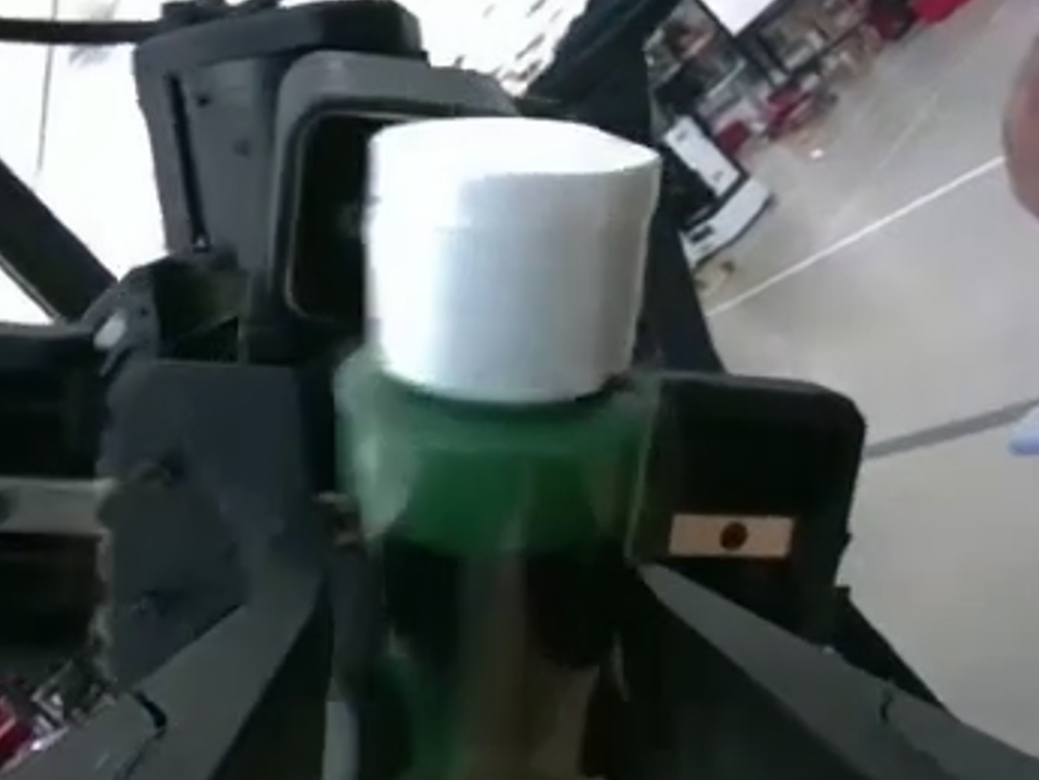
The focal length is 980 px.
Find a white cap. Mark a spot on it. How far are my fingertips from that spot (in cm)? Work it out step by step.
Where the fingertips would meet: pixel (481, 604), depth ≈ 11.0 cm
White cap: pixel (510, 251), depth ≈ 8.4 cm
Forward = object depth - fingertip depth = 8.4 - 11.0 = -2.6 cm
Right of the fingertips ≈ 0.0 cm
Down from the fingertips ≈ -3.5 cm
Total distance = √(forward² + right² + down²) = √((-2.6)² + 0.0² + (-3.5)²) = 4.4 cm
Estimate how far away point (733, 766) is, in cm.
8.0
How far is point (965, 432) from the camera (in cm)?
227.3
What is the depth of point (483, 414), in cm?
8.9
